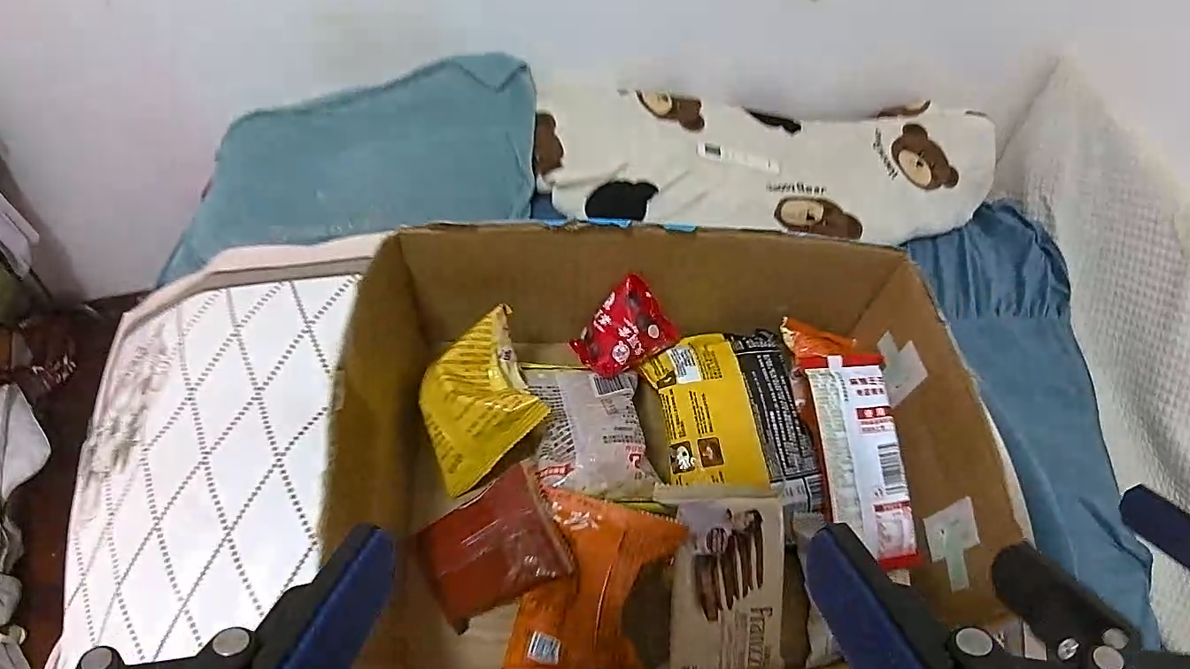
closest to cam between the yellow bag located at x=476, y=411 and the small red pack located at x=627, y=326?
yellow bag
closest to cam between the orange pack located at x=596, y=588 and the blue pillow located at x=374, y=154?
orange pack
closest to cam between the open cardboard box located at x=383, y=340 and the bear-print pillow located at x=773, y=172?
open cardboard box
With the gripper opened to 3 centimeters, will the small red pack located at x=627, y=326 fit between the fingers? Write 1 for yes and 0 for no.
0
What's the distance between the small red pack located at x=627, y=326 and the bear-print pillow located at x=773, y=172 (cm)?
79.3
